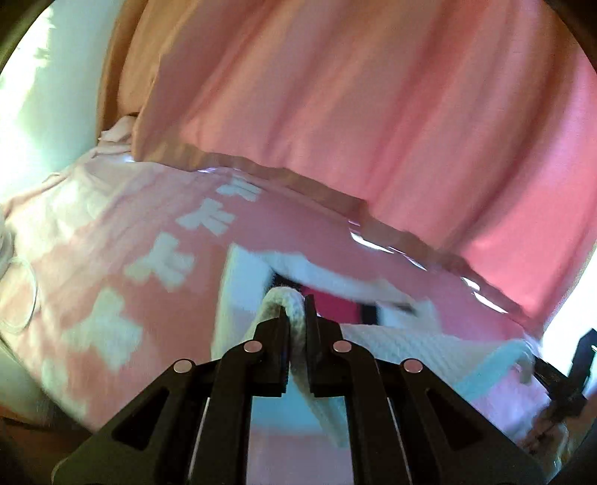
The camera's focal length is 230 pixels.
* **farther target (the spot at pixel column 109, row 240, the curtain at pixel column 336, row 112):** The curtain at pixel column 336, row 112
* **the spot at pixel column 435, row 105 camera range:** 393 millimeters
* **straight-line distance the spot at pixel column 353, row 267 to the curtain at pixel column 336, row 112:** 351 millimeters
* **range the spot at pixel column 377, row 287 to the spot at pixel column 347, row 181:** 274 millimeters
* **the spot at pixel column 210, row 349-to-spot at pixel column 347, row 181 depth gap:** 320 millimeters
* **distance from the spot at pixel column 109, row 240 to the spot at pixel column 435, row 105:** 708 millimeters
* **distance between the spot at pixel column 210, row 349 and the spot at pixel column 137, row 143:** 463 millimeters
